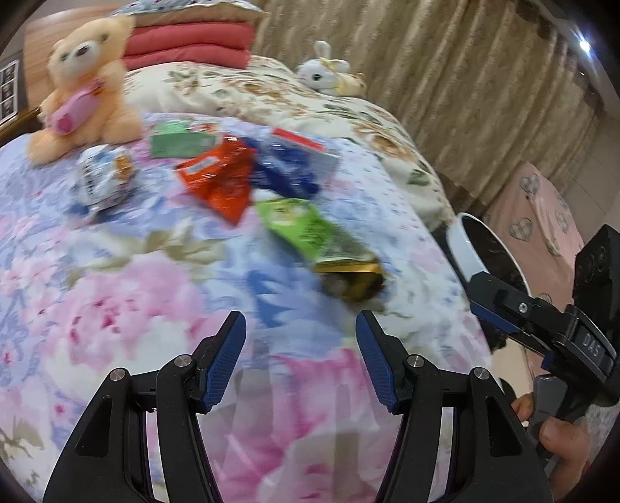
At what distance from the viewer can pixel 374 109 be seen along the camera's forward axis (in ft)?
2.212

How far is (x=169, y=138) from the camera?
0.226 meters

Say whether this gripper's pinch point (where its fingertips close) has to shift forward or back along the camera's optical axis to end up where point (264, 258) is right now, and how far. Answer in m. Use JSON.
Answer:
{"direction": "forward", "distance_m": 0.053}

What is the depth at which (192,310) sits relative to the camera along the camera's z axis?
0.140 m

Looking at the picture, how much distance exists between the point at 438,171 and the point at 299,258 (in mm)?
1757

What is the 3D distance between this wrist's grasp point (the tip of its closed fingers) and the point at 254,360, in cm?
3.8

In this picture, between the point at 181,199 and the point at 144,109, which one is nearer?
the point at 181,199

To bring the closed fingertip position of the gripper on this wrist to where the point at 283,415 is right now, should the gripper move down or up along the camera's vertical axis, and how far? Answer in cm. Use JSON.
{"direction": "down", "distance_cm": 5.6}

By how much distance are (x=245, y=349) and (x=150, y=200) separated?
6.30 inches

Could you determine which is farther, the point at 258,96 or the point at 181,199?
the point at 258,96

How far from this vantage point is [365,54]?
100.6 centimetres

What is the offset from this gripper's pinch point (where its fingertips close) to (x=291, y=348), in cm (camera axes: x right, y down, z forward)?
(-0.4, 2.4, 1.1)

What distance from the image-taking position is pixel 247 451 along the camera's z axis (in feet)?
0.304

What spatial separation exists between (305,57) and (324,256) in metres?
1.581

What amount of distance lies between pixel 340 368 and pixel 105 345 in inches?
5.82

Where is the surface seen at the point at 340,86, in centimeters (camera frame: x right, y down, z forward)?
(15.2, -61.0, 70.3)

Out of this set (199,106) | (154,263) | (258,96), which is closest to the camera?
(154,263)

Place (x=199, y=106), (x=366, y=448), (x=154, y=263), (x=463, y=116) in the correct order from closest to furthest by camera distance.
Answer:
(x=366, y=448) → (x=154, y=263) → (x=199, y=106) → (x=463, y=116)

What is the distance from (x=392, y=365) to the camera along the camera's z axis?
2.91 inches

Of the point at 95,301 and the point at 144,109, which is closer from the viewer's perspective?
the point at 95,301

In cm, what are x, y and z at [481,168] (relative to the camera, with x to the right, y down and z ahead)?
(137.4, -64.5, 132.7)

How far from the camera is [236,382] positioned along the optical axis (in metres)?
0.119

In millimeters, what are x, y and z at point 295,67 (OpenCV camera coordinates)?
(-19, -1200, 1196)

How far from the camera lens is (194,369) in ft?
0.233

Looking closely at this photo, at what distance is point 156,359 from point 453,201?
79.82 inches

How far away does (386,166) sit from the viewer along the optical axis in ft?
1.515

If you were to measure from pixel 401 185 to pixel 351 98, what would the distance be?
479 mm
